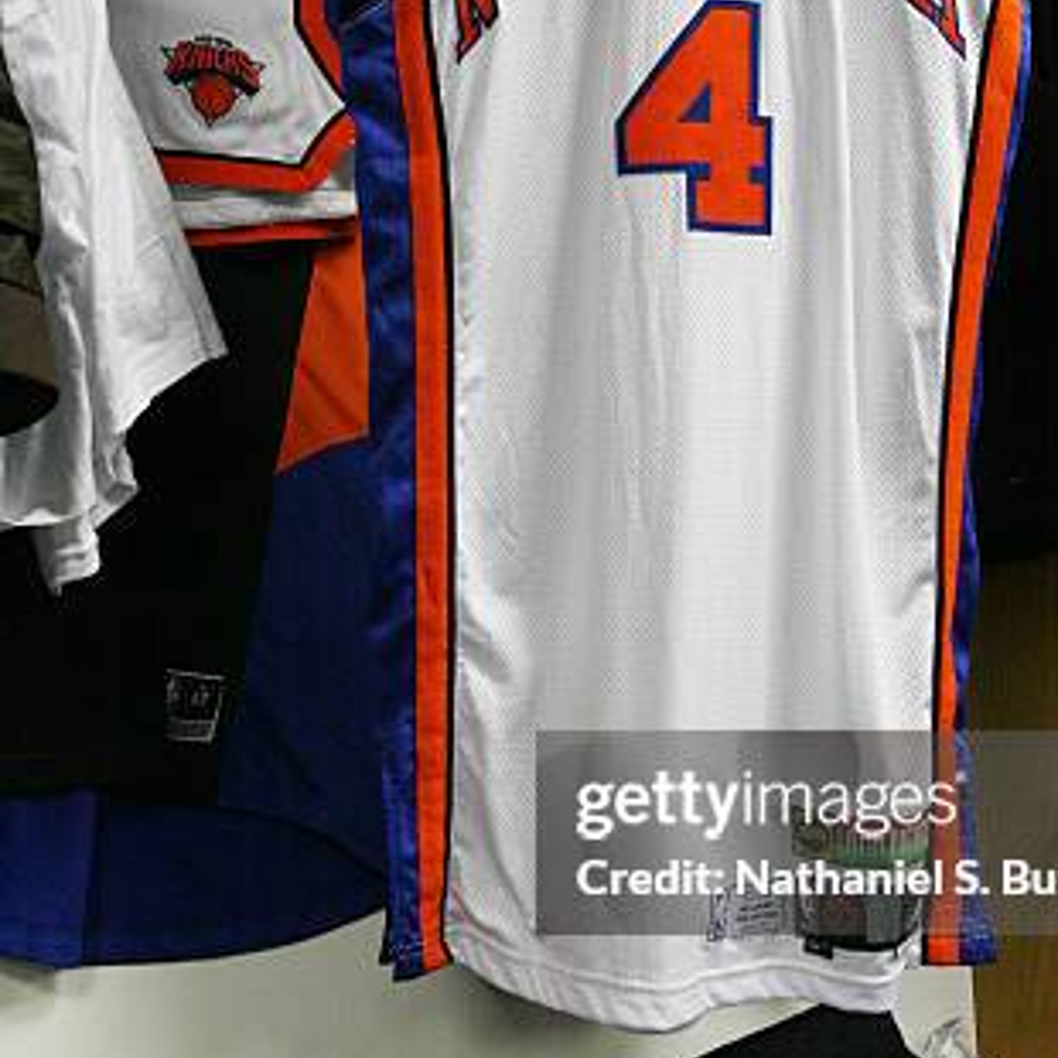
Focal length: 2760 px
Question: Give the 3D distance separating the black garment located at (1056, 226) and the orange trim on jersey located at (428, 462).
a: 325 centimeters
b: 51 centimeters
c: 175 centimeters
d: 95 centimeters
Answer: b

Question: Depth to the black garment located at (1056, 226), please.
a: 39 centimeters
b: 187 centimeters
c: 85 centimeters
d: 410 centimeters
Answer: b

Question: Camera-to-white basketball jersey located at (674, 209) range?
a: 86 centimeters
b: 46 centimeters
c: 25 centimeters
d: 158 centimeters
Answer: d

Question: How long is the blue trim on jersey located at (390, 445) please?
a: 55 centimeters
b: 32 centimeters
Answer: a

